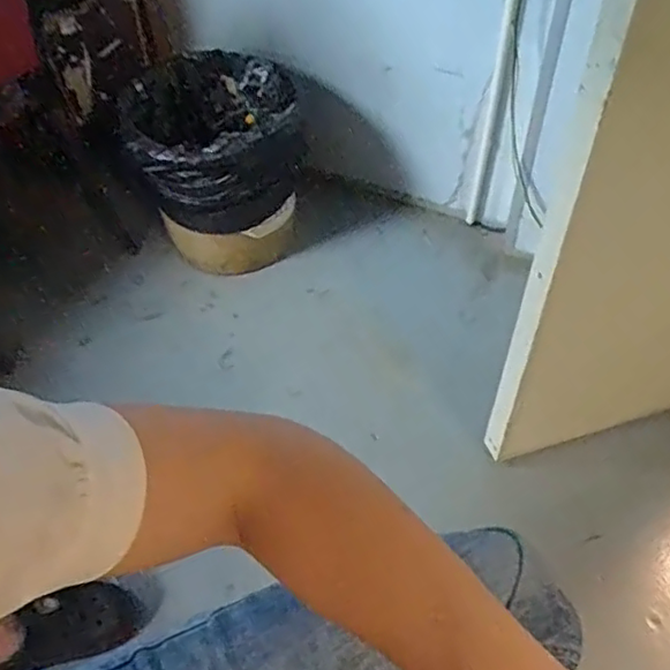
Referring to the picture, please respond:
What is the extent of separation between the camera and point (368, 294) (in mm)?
1534

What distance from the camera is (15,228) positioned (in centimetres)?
85.6

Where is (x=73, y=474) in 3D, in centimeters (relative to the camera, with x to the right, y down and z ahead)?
(-10.0, 5.3, 25.8)

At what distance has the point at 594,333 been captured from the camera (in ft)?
3.414

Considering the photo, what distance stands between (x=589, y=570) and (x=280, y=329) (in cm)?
75.8

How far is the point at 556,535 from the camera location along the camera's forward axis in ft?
3.720

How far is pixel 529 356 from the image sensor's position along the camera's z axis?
1.026 metres

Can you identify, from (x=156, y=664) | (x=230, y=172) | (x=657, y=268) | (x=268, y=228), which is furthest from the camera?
(x=268, y=228)

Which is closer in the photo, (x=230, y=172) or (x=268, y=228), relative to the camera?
(x=230, y=172)

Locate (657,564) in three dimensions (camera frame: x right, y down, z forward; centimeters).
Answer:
(53.1, 37.8, 112.1)

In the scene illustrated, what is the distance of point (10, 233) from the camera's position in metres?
0.860

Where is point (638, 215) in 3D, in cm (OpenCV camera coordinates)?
(39.0, -15.4, 87.7)

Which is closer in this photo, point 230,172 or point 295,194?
point 230,172

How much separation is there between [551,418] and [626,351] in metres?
0.169

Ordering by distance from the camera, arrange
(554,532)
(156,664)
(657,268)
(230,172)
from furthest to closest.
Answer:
(230,172), (554,532), (657,268), (156,664)

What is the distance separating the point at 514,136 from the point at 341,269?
47.6 centimetres

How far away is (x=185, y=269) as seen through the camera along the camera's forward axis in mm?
1440

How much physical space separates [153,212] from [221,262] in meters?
0.199

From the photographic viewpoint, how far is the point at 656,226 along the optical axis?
0.907m

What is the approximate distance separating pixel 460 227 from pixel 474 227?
3.4cm

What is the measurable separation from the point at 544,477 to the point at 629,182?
1.887ft

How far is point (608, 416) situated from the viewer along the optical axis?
1241 millimetres

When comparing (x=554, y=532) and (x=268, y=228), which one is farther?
(x=268, y=228)
